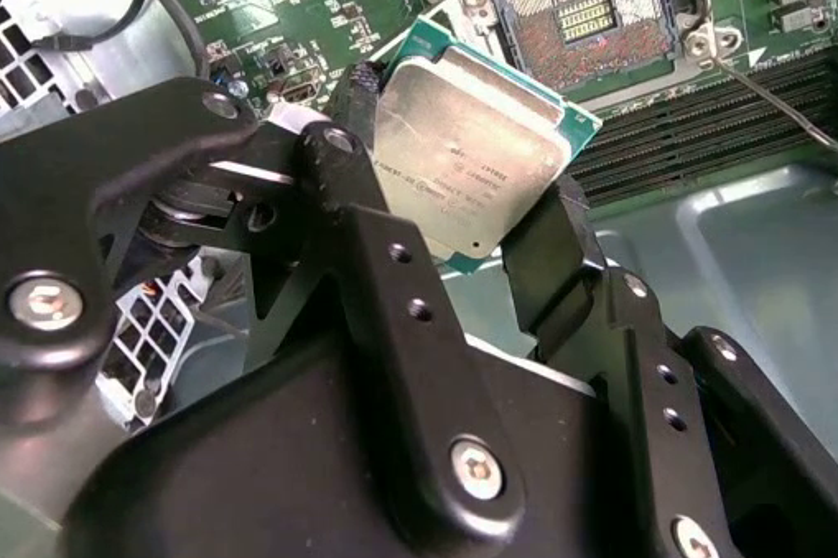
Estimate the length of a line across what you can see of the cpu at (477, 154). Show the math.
True span ≈ 4.7 cm
Opposite edges: (379, 68), (534, 203)
Span in the image = √((534 − 379)² + (203 − 68)²) = 206 px
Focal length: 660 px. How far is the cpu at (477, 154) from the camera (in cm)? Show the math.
Depth = focal length × true span / span in the image = 660 × 4.7 / 206 = 15.1 cm
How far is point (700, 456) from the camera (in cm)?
8.4
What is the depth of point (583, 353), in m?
0.113
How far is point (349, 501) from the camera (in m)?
0.064
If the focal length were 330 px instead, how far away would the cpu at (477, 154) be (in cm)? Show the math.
Depth = focal length × true span / span in the image = 330 × 4.7 / 206 = 7.5 cm
